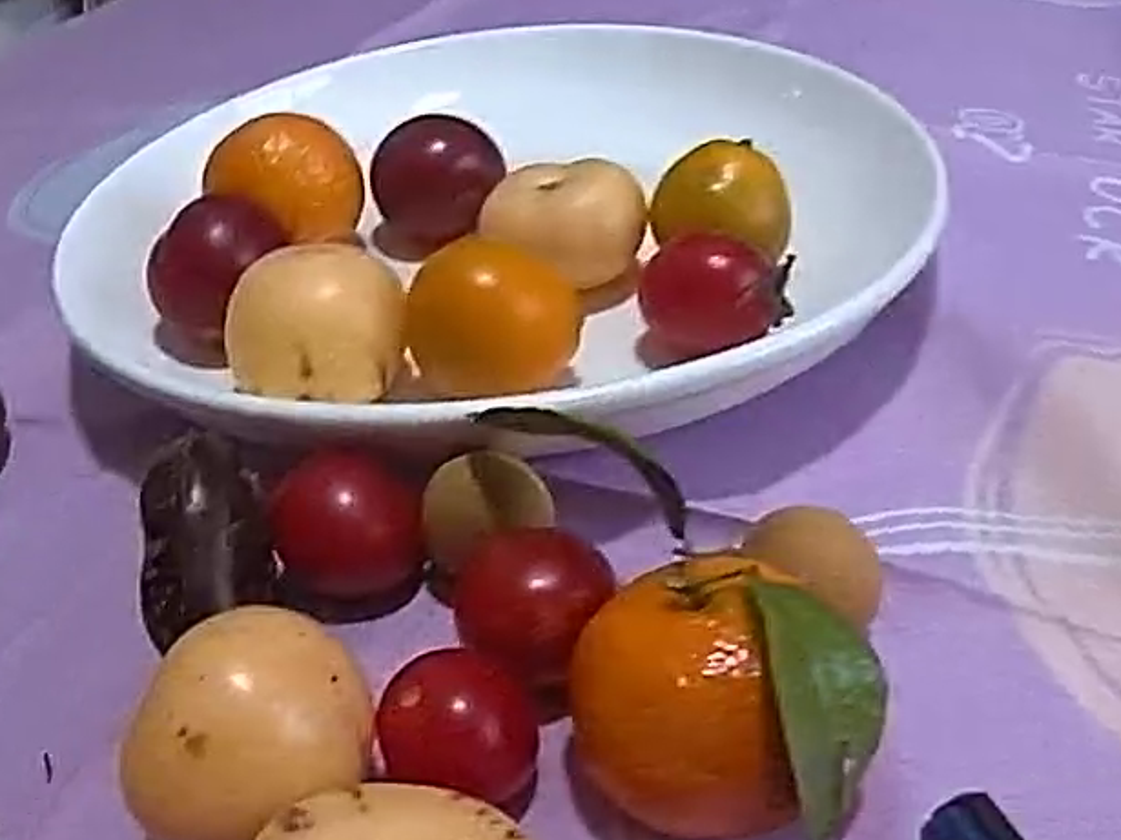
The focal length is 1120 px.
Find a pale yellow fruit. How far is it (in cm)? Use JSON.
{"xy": [312, 319], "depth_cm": 24.7}
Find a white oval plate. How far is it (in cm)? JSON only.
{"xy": [576, 90], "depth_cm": 39.4}
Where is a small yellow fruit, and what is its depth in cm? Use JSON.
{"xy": [810, 542], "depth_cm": 19.3}
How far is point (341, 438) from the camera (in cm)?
22.6
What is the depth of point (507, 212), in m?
0.288
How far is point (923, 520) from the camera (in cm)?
22.5
